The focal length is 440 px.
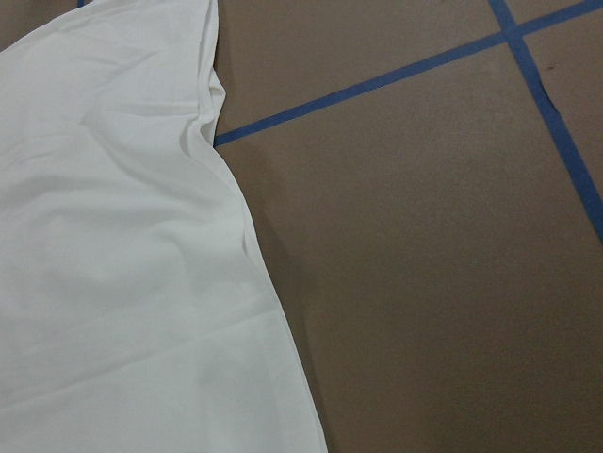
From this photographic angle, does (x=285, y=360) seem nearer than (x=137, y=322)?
Yes

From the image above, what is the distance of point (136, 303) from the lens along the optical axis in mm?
317

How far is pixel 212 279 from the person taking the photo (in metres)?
0.299

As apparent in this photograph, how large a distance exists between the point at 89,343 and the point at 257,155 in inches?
7.35

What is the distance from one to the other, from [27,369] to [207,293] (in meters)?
0.159

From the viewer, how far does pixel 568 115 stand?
265mm

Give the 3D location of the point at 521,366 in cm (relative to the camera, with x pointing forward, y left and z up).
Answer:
(22.7, -11.4, -7.4)

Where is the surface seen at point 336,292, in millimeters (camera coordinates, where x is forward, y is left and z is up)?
(275, -22, -42)

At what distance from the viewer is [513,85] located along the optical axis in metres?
0.284

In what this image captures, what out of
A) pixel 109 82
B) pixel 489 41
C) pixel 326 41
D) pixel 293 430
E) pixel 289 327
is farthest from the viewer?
pixel 109 82

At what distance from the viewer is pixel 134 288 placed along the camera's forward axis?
32.1cm

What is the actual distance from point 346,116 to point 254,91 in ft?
0.290

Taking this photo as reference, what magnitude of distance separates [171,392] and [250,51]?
0.280m

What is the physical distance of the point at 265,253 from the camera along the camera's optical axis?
0.301 m

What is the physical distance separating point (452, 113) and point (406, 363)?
0.165 meters

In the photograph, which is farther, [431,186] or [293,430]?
[431,186]

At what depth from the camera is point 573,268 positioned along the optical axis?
23.5 centimetres

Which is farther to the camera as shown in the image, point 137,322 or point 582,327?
point 137,322

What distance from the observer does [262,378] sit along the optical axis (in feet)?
0.888

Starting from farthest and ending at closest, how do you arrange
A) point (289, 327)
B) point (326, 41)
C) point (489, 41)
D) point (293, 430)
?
point (326, 41) > point (489, 41) > point (289, 327) > point (293, 430)

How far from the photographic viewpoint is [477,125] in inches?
11.13

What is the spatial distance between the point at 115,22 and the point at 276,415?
43.6 centimetres

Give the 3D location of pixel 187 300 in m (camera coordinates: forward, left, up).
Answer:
(0.303, 0.080, -0.052)
